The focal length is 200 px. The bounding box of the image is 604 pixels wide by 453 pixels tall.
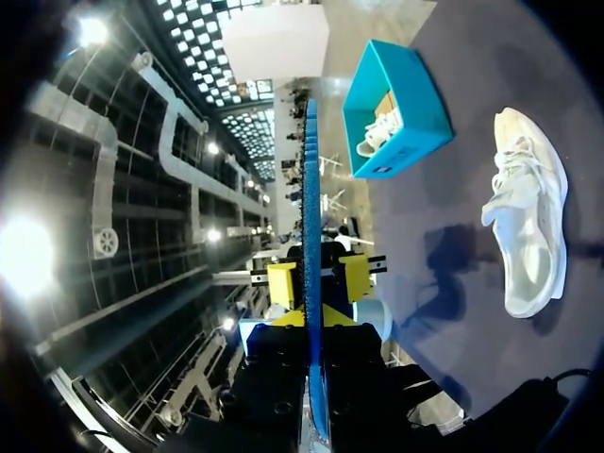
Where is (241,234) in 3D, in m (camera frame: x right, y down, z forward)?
(-2.970, 0.105, 7.572)

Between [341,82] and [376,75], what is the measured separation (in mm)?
3901

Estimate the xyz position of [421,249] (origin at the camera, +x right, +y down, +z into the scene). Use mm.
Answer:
(307, 51, 515)

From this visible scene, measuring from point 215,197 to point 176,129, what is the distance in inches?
123.99

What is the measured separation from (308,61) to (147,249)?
6926 millimetres

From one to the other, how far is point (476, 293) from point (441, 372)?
0.896 ft

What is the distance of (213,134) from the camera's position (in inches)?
258.83

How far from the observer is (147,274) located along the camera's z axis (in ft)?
12.828

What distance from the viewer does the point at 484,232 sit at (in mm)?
277

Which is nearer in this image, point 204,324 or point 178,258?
point 178,258

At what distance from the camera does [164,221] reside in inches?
186.06

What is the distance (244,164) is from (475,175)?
27.785 ft

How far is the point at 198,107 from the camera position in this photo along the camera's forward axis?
213.80 inches

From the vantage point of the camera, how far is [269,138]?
716.4 centimetres

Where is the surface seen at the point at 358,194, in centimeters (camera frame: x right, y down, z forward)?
(75.6, -65.4, 341.4)

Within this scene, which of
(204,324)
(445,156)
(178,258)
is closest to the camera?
(445,156)

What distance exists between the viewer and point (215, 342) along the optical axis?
603.3 cm

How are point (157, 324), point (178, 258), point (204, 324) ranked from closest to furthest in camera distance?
1. point (157, 324)
2. point (178, 258)
3. point (204, 324)

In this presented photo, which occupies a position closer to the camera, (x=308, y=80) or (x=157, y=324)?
(x=157, y=324)

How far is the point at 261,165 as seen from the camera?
7.550m

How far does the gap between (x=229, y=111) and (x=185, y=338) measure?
8.353m

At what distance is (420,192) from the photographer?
0.491 metres
